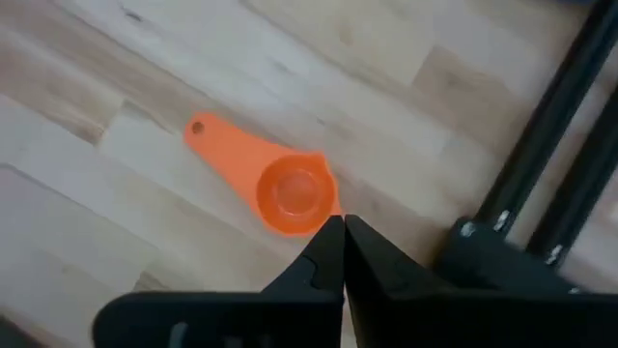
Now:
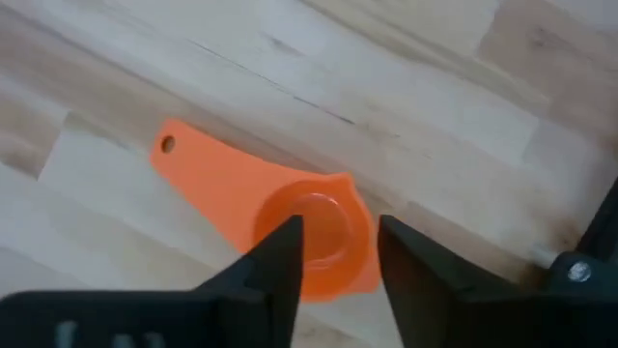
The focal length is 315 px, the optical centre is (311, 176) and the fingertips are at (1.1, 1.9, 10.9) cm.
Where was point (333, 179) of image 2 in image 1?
[312, 155]
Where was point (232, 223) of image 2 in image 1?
[243, 184]
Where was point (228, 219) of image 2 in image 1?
[240, 181]
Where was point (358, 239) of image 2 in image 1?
[326, 198]
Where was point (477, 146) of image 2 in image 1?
[410, 146]
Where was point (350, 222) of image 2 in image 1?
[320, 189]
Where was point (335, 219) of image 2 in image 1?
[311, 186]
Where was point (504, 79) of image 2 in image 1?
[429, 104]
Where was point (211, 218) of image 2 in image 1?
[229, 180]
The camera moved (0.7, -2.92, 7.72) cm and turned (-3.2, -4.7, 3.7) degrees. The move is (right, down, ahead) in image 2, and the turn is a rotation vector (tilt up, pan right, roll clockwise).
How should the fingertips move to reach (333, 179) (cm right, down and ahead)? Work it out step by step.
Match in image 1: (312, 155)
Lens distortion: small
Corrected for the turn = (312, 155) rotated by (3.2, 4.7, -3.7) degrees = (336, 136)
Shift in y = 136 - 179 = -43 px
Pixels from centre = 136 - 176 = -40 px
Depth = (focal length × move down - pixels from centre × move ahead) / shift = (315 × (-2.92) - (-40) × 7.72) / (-43) = (-919.8 - (-308.8)) / (-43) = -611 / (-43) = 14.2 cm
Right of the camera = (x - centre x) × depth / focal length = (333 - 311) × 14.2 / 315 = 1.0 cm
Down from the camera = (y - centre y) × depth / focal length = (179 - 176) × 14.2 / 315 = 0.1 cm
From the fingertips = (right, down, depth) - fingertips = (1.0, 0.1, 14.2) - (1.1, 1.9, 10.9) = (-0.1, -1.8, 3.3) cm
Between the fingers? no
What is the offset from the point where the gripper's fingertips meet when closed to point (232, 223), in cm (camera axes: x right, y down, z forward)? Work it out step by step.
Match in image 1: (243, 184)
Lens distortion: small
Corrected for the turn = (243, 184) rotated by (3.2, 4.7, -3.7) degrees = (270, 170)
Shift in y = 170 - 223 = -53 px
Pixels from centre = 170 - 176 = -6 px
Depth = (focal length × move down - pixels from centre × move ahead) / shift = (315 × (-2.92) - (-6) × 7.72) / (-53) = (-919.8 - (-46.32)) / (-53) = -873.48 / (-53) = 16.5 cm
Right of the camera = (x - centre x) × depth / focal length = (232 - 311) × 16.5 / 315 = -4.1 cm
Down from the camera = (y - centre y) × depth / focal length = (223 - 176) × 16.5 / 315 = 2.5 cm
From the fingertips = (right, down, depth) - fingertips = (-4.1, 2.5, 16.5) - (1.1, 1.9, 10.9) = (-5.2, 0.6, 5.6) cm
Between the fingers? no
